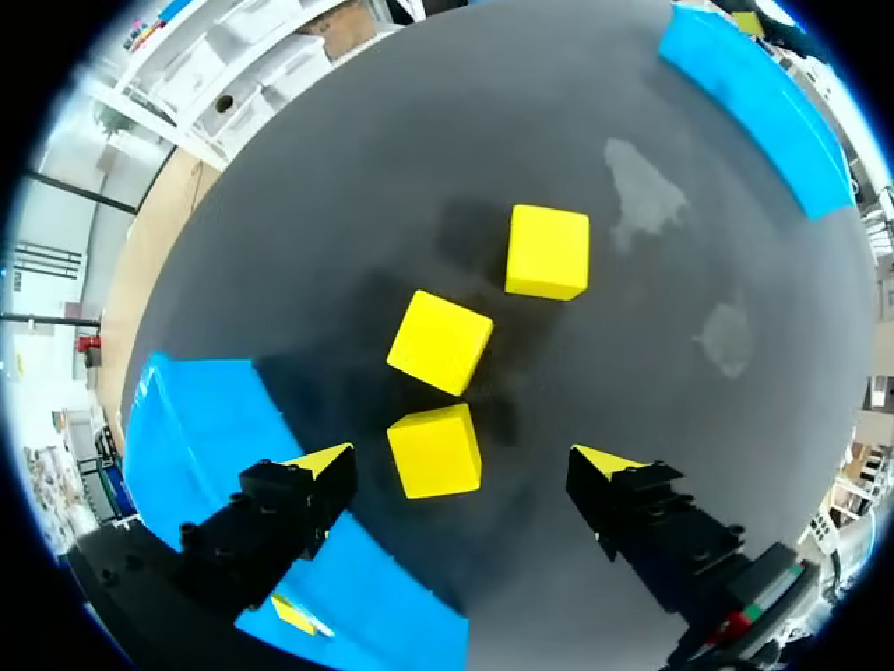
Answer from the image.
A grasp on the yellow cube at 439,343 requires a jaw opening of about 32 mm.
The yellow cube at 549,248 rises 30 mm from the table.
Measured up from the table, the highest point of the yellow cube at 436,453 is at 29 mm.
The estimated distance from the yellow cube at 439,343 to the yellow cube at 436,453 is 42 mm.
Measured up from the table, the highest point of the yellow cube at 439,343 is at 30 mm.
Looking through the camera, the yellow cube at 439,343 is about 106 mm away.
